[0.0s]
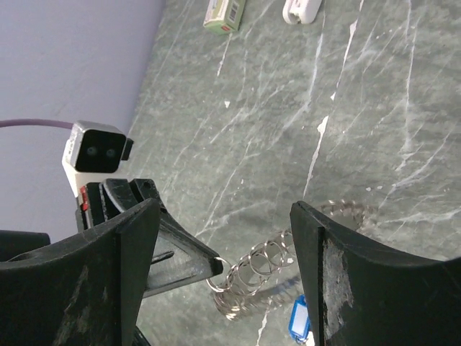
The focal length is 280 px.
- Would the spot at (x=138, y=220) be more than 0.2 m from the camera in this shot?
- No
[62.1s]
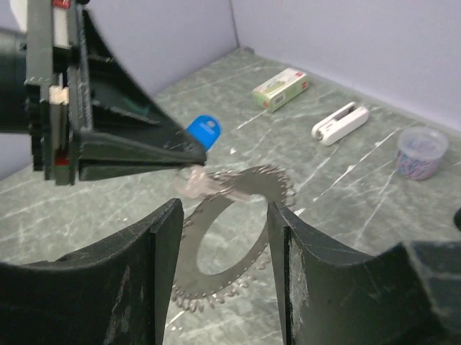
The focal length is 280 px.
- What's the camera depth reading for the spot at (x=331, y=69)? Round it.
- 0.63 m
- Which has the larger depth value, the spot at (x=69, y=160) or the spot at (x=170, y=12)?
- The spot at (x=170, y=12)
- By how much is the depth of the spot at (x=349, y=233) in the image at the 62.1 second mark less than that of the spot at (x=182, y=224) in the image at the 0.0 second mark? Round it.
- 0.10 m
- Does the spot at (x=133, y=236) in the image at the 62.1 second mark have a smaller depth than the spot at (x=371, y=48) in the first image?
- Yes
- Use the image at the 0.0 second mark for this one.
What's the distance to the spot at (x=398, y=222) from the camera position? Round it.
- 0.26 m
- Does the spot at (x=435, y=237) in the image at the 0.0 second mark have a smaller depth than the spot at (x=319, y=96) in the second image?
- Yes
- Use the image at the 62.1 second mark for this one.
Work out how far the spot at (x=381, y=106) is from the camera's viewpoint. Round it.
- 0.54 m
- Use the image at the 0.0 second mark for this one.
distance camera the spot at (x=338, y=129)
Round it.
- 0.32 m
